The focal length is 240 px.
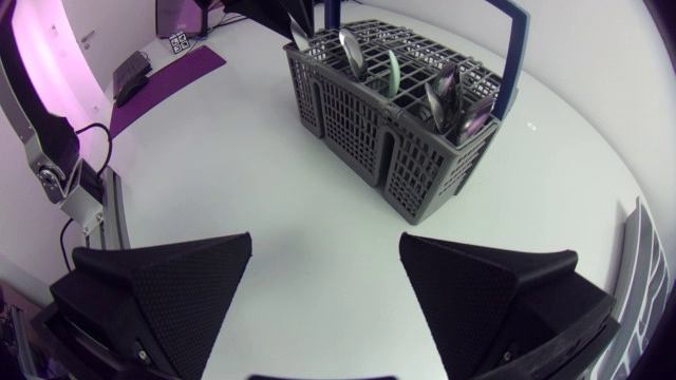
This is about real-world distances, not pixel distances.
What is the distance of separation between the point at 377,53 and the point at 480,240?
223 millimetres

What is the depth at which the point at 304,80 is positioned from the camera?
24.9 centimetres

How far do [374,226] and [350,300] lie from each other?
78mm

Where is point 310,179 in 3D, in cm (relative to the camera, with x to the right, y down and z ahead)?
(-2.1, 0.2, 27.5)

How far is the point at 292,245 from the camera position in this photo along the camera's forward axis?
0.230m

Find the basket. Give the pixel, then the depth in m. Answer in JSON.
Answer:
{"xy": [391, 116], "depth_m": 0.168}

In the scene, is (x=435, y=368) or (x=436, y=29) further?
(x=436, y=29)

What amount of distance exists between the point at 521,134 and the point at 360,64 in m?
0.321

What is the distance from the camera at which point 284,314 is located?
19.1 cm

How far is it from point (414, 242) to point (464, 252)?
1.41 inches

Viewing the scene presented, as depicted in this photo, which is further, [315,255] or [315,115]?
[315,115]

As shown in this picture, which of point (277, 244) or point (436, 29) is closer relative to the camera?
point (277, 244)

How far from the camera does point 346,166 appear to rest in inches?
11.15

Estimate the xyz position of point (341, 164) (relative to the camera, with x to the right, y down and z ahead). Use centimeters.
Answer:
(1.6, -1.6, 28.5)

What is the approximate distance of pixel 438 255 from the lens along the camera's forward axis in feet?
0.259

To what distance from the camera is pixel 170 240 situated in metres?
0.237

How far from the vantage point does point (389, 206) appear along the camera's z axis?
24.8 cm

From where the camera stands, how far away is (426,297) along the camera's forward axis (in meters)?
0.085
